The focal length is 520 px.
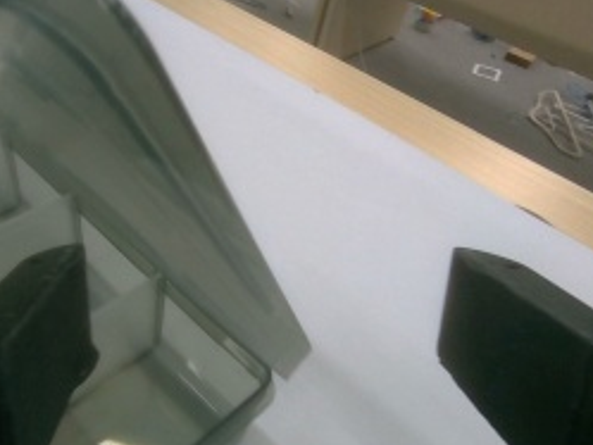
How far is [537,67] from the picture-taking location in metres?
2.258

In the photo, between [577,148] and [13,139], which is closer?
[13,139]

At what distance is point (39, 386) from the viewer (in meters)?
0.068

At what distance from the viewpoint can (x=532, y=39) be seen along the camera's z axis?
1.476 m

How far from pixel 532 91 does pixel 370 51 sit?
0.610 meters

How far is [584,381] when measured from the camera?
2.90 inches

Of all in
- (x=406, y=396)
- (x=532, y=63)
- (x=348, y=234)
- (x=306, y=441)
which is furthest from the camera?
(x=532, y=63)

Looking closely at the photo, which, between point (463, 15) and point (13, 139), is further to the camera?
point (463, 15)

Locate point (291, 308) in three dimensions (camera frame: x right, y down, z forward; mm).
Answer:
(-3, 36, 217)

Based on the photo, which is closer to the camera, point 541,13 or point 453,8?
point 541,13

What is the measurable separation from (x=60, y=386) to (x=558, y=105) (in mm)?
2226

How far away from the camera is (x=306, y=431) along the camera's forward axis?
0.179 m

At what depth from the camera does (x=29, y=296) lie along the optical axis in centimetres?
7.1

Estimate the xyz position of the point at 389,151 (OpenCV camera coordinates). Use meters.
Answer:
(0.053, -0.042, 0.321)

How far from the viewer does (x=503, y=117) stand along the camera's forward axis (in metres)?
1.890

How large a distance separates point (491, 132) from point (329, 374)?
1.752 m

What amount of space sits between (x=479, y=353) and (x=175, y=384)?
116mm

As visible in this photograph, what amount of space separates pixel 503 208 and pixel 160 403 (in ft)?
0.717

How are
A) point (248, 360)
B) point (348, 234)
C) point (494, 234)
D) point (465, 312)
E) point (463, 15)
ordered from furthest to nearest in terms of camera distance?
point (463, 15)
point (494, 234)
point (348, 234)
point (248, 360)
point (465, 312)

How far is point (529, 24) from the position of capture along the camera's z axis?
1.464 metres

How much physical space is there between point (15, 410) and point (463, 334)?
7.5 centimetres

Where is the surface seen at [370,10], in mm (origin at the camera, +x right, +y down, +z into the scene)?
(243, -726, 1862)

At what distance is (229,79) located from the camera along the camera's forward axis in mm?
342
